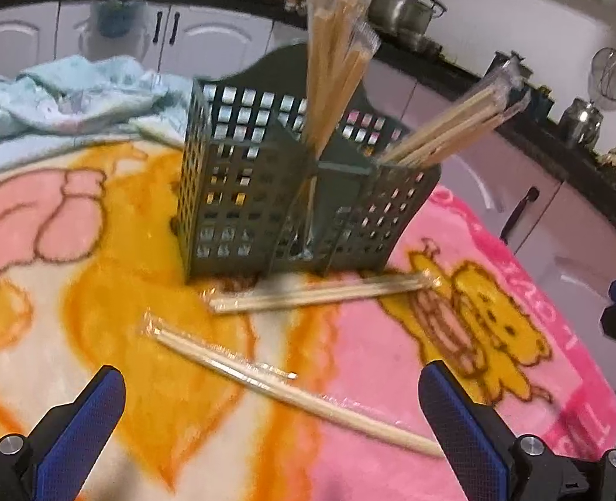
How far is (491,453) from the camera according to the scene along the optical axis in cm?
6.8

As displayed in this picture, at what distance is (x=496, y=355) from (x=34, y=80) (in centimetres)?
63.3

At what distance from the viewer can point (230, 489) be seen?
0.465 ft

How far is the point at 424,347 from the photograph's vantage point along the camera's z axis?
265 mm

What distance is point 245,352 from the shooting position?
0.21 meters

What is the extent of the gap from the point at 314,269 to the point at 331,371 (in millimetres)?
93

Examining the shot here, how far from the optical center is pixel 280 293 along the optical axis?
257 mm

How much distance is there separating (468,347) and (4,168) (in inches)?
18.40

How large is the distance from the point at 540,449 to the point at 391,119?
0.920 feet

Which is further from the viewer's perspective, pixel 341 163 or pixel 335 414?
pixel 341 163

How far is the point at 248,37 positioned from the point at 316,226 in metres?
1.28

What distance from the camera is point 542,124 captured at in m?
0.63

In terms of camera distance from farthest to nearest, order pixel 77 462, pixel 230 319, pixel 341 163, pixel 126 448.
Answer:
pixel 341 163 → pixel 230 319 → pixel 126 448 → pixel 77 462

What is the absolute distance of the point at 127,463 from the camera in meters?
0.13

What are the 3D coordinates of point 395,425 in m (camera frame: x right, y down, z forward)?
(0.057, 0.107, 0.202)

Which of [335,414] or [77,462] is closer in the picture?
[77,462]

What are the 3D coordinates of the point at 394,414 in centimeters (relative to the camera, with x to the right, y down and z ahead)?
(5.7, 10.3, 20.8)

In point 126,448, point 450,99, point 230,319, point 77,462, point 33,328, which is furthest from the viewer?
point 450,99

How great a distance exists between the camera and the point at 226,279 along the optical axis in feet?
0.82

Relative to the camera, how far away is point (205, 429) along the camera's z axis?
0.16 m

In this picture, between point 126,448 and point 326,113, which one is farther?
point 326,113

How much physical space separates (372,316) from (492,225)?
0.43 metres

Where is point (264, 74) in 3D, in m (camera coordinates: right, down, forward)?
(-0.027, -0.124, 0.231)
